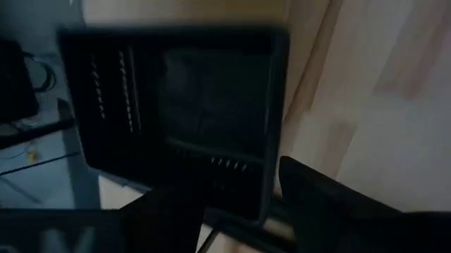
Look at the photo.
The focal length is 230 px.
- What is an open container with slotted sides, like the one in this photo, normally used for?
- It is normally used for holding and organizing small items.
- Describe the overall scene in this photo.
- The photo is dim and blurry, with a dark, rectangular container with rows of slots near the middle. A pale wood-like surface fills the right side, and dark gripper fingers reach in from the bottom. At the left there are cables and other dark shapes against a bluish-grey area.
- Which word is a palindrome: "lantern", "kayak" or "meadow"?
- "Kayak" is a palindrome because it reads the same forwards and backwards.
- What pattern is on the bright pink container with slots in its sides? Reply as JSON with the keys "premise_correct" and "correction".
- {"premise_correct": false, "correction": "The container with slots is black or very dark, not bright pink."}
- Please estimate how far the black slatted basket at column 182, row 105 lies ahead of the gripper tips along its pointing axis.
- 13.8 cm
